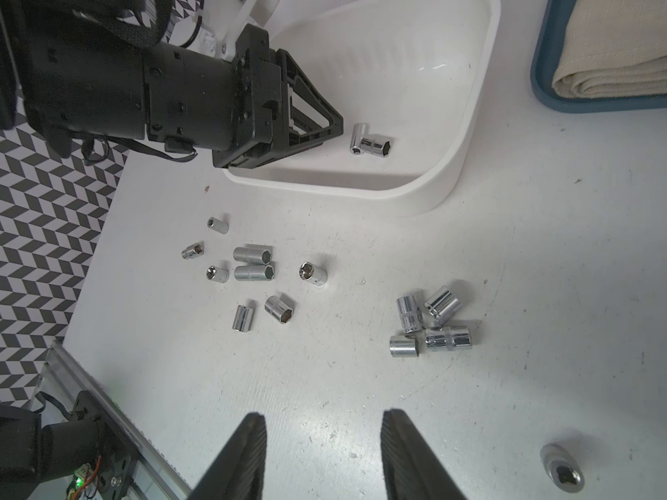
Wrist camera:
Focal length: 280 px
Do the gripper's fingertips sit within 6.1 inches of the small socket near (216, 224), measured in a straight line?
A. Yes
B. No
B
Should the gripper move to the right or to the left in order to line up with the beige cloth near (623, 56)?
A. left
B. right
B
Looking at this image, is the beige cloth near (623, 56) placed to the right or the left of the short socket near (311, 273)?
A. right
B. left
A
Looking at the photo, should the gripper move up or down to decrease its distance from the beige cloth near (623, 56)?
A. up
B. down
A
